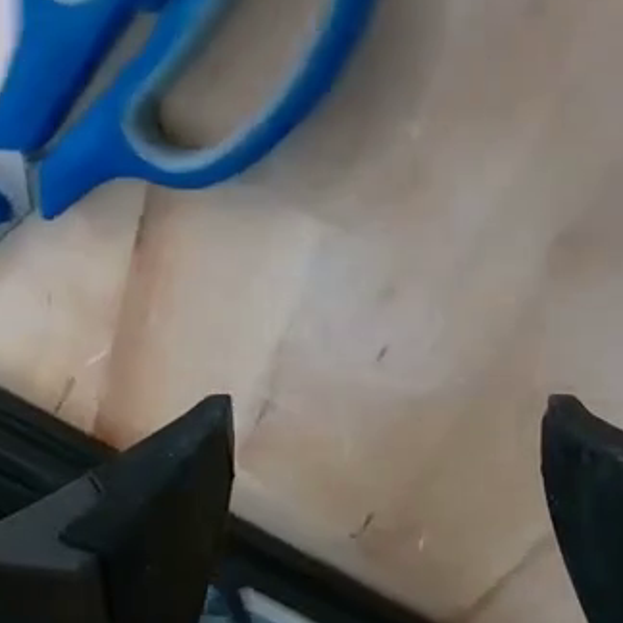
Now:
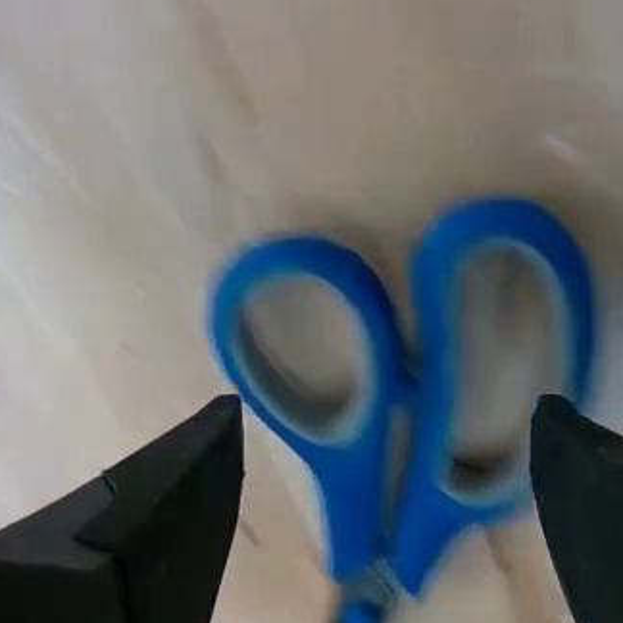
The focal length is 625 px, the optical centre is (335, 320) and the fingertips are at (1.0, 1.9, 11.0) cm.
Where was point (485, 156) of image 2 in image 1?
out of view
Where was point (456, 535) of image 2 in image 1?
[117, 181]
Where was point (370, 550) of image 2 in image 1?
[30, 143]
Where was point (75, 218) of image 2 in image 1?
out of view
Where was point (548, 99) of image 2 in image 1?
out of view
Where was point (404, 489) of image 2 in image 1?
[94, 104]
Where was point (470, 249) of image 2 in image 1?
out of view
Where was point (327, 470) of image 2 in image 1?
[36, 19]
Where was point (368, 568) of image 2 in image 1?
[19, 160]
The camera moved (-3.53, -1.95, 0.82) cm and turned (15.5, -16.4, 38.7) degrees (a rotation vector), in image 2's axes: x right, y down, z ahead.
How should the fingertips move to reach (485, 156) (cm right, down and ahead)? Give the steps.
Same point in image 1: out of view, so can't triangulate
Depth by eye ≈ 11.3 cm
Right of the camera = (x - centre x) × depth / focal length = (485 - 335) × 11.3 / 625 = 2.7 cm
Down from the camera = (y - centre y) × depth / focal length = (156 - 320) × 11.3 / 625 = -3.0 cm
From the fingertips = (right, down, depth) - fingertips = (2.7, -3.0, 11.3) - (1.0, 1.9, 11.0) = (1.7, -4.9, 0.3) cm
Would closing now pinch that exact spot? no
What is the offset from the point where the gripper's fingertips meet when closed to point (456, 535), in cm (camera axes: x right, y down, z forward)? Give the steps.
Same point in image 1: (117, 181)
Lens distortion: small
Corrected for the turn = (117, 181) rotated by (-15.5, 16.4, -38.7) degrees = (310, 444)
Shift in x = 310 - 456 = -146 px
Pixels from centre = 310 - 335 = -25 px
Depth = (focal length × move right - pixels from centre × move ahead) / shift = (625 × (-3.53) - (-25) × 0.82) / (-146) = (-2206.25 - (-20.5)) / (-146) = -2185.75 / (-146) = 15.0 cm
Right of the camera = (x - centre x) × depth / focal length = (456 - 335) × 15.0 / 625 = 2.9 cm
Down from the camera = (y - centre y) × depth / focal length = (535 - 320) × 15.0 / 625 = 5.2 cm
From the fingertips = (right, down, depth) - fingertips = (2.9, 5.2, 15.0) - (1.0, 1.9, 11.0) = (1.9, 3.3, 4.0) cm
Would closing now pinch that exact spot? no
